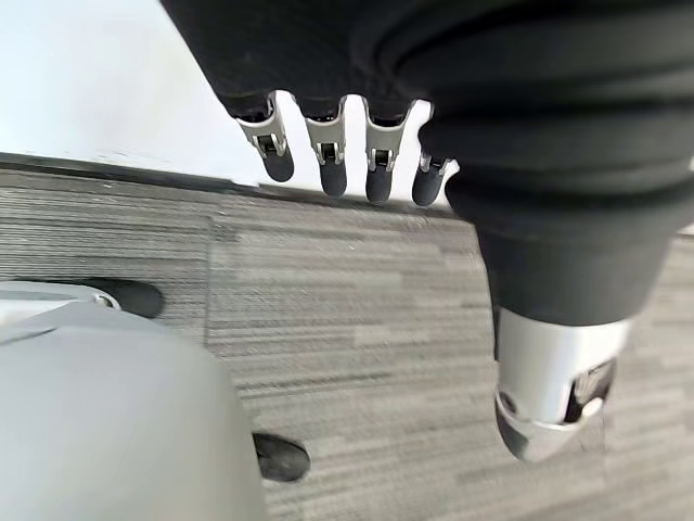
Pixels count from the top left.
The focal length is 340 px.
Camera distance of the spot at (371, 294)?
63.9 centimetres.
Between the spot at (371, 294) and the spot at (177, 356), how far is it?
46.4 centimetres.
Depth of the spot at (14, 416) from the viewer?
12.2 centimetres.
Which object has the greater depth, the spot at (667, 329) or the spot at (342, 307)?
The spot at (667, 329).
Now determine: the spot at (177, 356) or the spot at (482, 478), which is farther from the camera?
The spot at (482, 478).
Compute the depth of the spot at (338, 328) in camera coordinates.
61.4 centimetres.
